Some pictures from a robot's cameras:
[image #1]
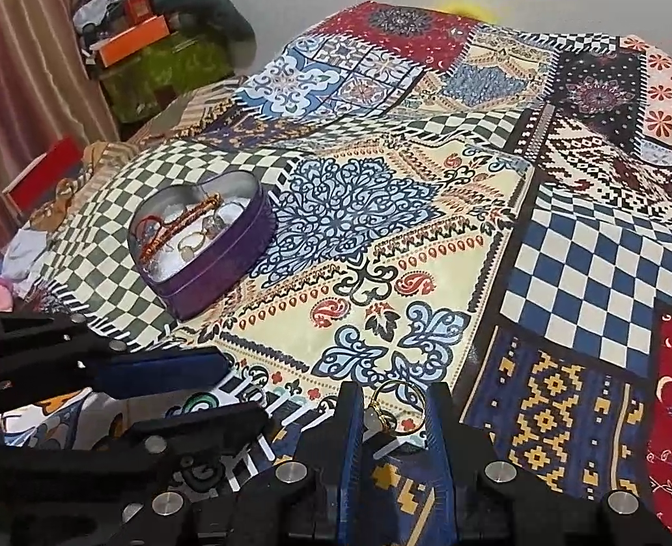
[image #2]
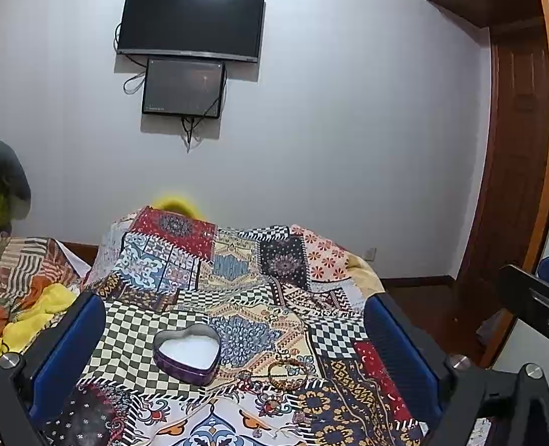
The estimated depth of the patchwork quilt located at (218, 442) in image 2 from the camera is twenty-five centimetres.
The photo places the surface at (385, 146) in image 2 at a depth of one hundred seventy-five centimetres.
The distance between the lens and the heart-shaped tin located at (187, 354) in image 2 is forty centimetres.
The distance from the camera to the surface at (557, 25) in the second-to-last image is ninety-six centimetres.
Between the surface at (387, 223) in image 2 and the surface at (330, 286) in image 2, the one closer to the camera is the surface at (330, 286) in image 2.
